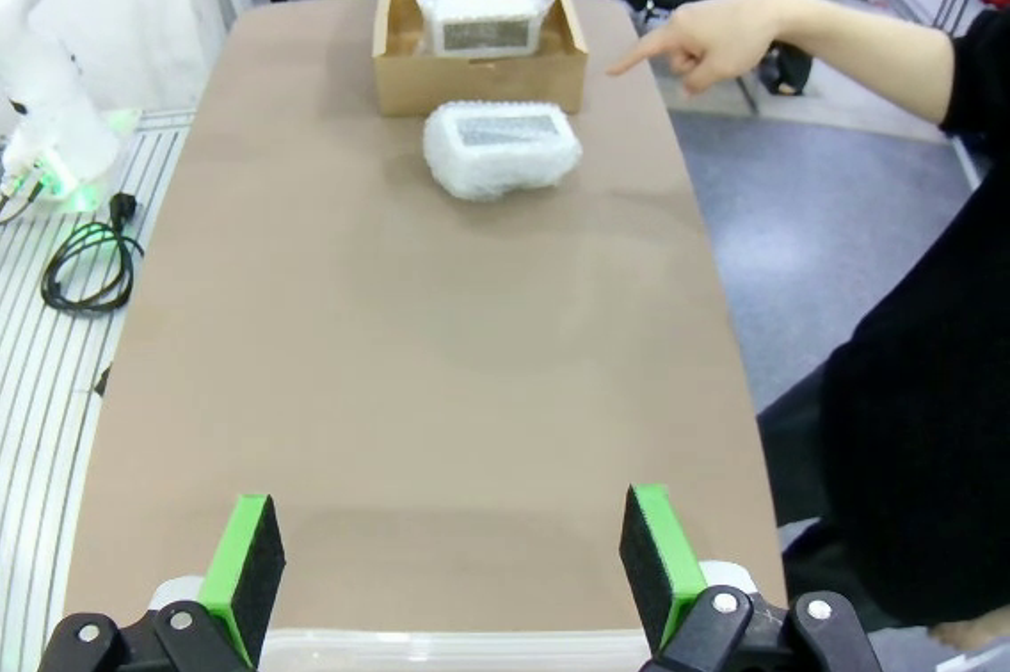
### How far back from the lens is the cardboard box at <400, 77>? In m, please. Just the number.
0.702

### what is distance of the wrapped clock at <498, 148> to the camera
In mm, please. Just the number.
623

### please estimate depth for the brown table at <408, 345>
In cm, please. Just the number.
57.7

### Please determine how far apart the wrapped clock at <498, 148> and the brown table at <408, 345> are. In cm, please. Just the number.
21.5

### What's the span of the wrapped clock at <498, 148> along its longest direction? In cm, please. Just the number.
16.0

